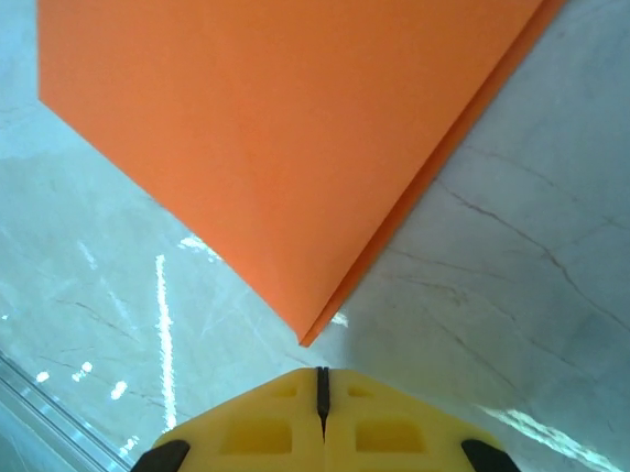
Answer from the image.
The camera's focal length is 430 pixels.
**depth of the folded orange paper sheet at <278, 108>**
7.7 cm

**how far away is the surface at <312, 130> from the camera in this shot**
7.5 cm

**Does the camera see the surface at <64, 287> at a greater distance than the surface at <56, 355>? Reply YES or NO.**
NO

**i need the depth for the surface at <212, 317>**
11.8 cm

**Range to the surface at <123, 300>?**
14.0 cm

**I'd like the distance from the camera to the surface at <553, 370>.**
7.2 cm

